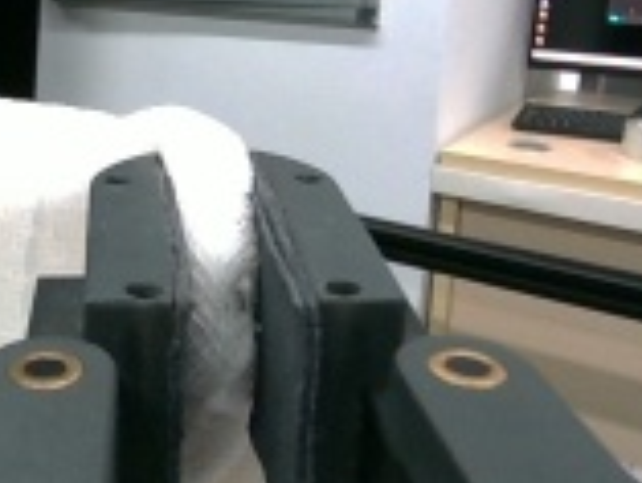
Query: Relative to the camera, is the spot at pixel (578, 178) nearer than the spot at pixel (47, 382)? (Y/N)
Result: N
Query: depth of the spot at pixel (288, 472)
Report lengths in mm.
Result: I'd estimate 85 mm.
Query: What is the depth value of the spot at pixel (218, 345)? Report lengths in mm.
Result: That's 94 mm.
